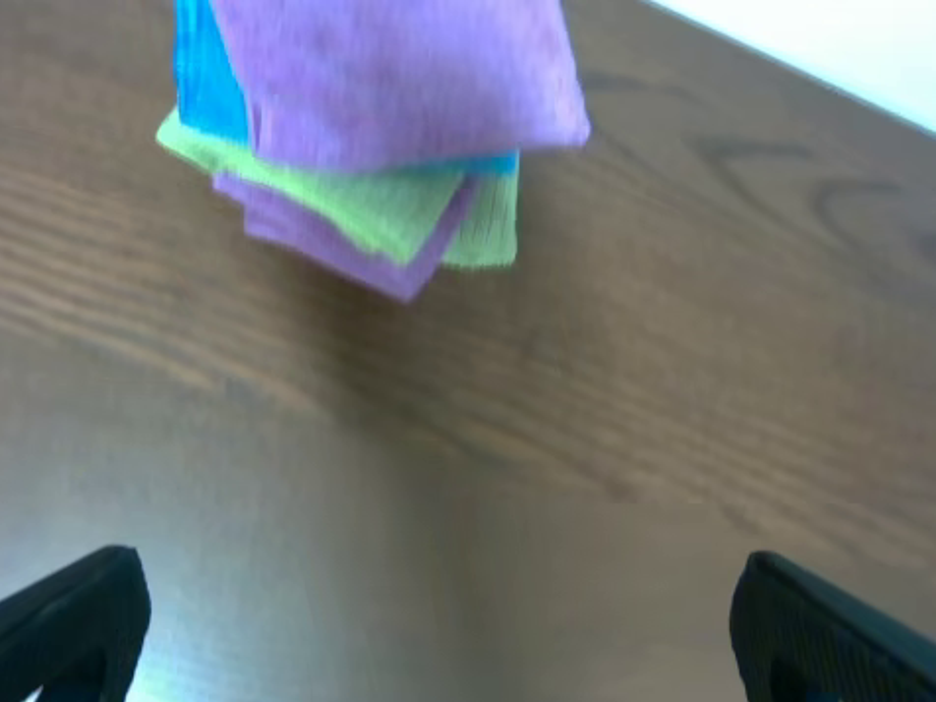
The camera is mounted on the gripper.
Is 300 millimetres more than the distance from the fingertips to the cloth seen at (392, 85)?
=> yes
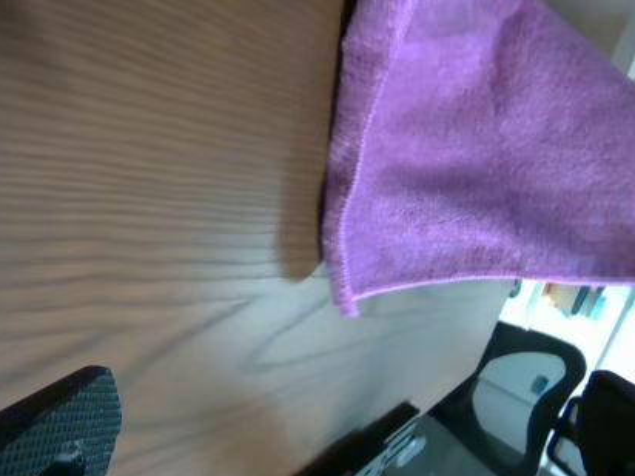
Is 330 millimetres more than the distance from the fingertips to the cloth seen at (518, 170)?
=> yes
